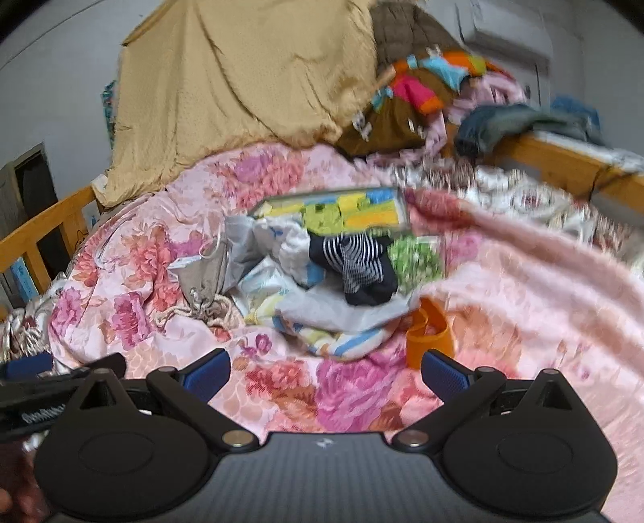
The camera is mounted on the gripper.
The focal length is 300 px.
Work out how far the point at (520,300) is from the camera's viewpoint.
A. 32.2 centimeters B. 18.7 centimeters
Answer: A
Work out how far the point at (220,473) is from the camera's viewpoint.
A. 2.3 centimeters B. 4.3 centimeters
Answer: B
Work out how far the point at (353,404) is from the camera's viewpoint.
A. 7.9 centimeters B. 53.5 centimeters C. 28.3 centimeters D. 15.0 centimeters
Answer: C
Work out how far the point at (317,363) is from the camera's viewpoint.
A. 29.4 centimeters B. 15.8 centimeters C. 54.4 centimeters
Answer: A
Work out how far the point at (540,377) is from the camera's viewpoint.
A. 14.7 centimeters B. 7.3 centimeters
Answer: B
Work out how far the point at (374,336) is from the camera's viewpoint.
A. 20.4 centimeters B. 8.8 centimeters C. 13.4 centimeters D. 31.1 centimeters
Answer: D
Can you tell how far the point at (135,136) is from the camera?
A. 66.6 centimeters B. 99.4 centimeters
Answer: B
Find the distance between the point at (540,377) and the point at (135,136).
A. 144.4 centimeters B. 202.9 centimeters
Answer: A
